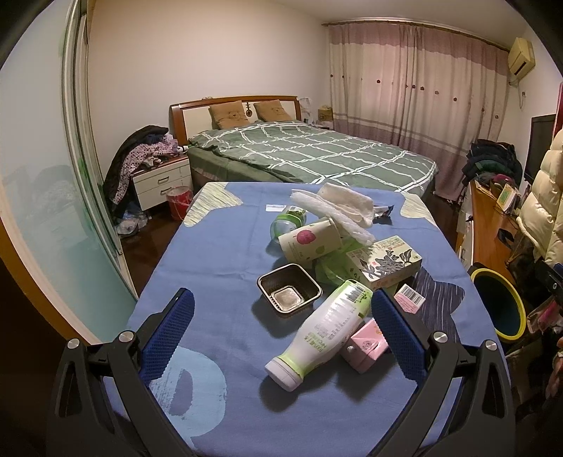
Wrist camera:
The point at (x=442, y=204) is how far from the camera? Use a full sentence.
The distance between the lens and the point at (x=442, y=204) is 2294 millimeters.
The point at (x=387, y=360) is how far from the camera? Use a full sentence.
The distance between the lens and the point at (x=387, y=360) is 211 millimeters.
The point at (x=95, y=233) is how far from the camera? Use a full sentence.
The distance between the lens and the point at (x=95, y=233) is 646 millimeters.
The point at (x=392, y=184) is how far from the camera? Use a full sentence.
The distance between the lens and the point at (x=392, y=184) is 1135 millimeters.
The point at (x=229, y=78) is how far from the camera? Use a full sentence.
The distance between the lens and the point at (x=229, y=78) is 2100 millimeters.
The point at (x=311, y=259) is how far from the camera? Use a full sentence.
The distance between the lens and the point at (x=311, y=259) is 328 millimeters.
